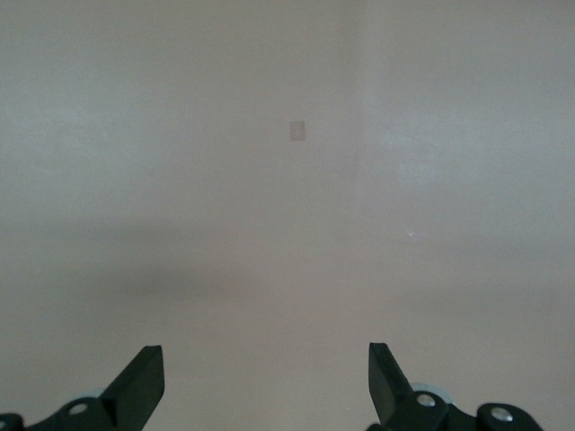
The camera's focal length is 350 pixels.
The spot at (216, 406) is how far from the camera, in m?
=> 0.591m
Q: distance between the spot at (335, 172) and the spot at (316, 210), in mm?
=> 66mm
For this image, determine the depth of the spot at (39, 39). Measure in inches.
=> 20.2in
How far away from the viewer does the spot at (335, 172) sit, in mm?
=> 549mm
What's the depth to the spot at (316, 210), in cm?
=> 55.6cm
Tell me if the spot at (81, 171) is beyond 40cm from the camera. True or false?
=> True
